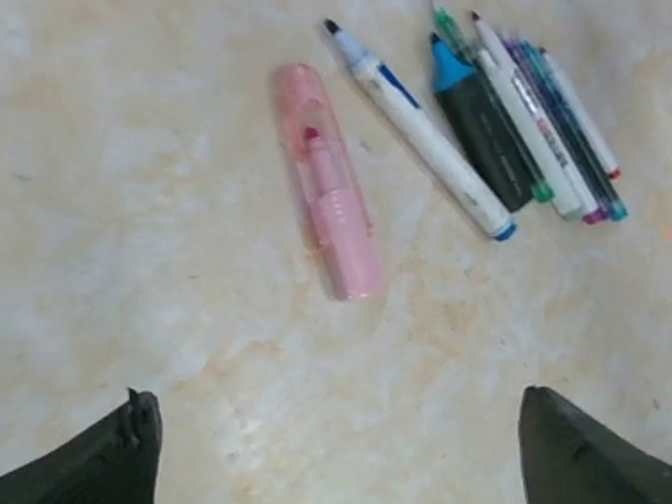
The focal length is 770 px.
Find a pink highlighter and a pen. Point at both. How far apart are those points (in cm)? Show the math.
Pink highlighter: pixel (309, 125), depth ≈ 34.6 cm
Pen: pixel (373, 75), depth ≈ 36.0 cm
Offset in the image plane ≈ 4.0 cm
Depth offset = 36.0 - 34.6 = 1.4 cm
Distance = sqrt(offset in the image plane^2 + depth offset^2) = sqrt(4.0^2 + 1.4^2) = 4.2 cm
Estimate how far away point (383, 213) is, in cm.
37.0
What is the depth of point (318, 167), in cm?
34.5
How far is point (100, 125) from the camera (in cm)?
30.6
